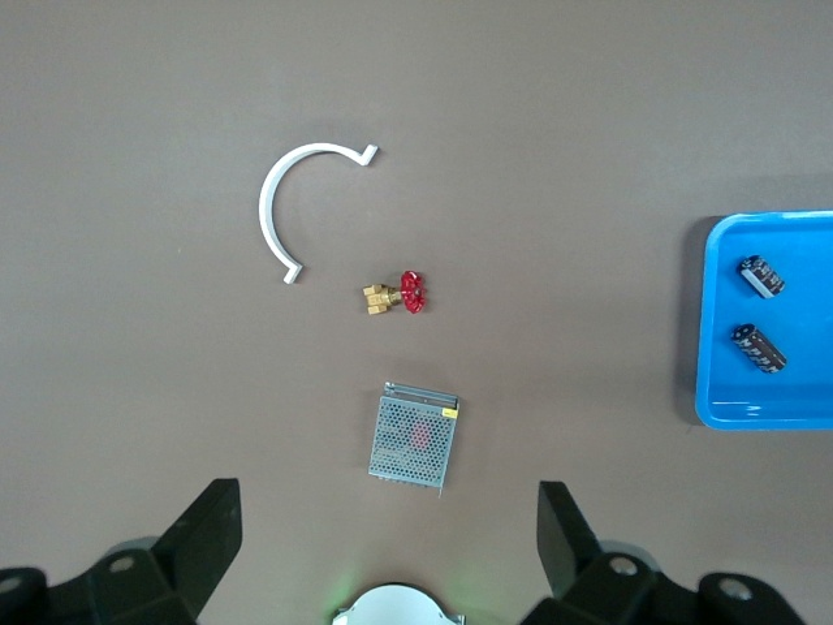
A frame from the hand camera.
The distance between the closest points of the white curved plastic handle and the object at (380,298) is 0.079 meters.
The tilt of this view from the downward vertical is 11°.
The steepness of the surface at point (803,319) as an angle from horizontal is 1°.
